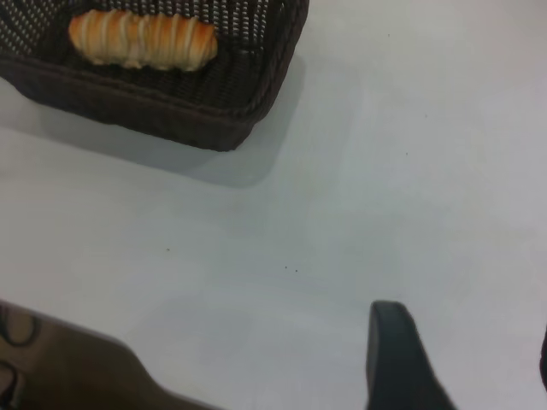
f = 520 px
Question: Can you tell how far point x=19, y=34 is from the camera?
Answer: 20in.

Question: If I'm looking through this camera, how far away is point x=526, y=75?
Answer: 23in.

Question: Distance of point x=252, y=173 from the lens?
Answer: 20in.

Question: the depth at point x=81, y=238?
Answer: 18in.

Question: I'd like the distance from the camera to point x=86, y=90.
Answer: 17in.

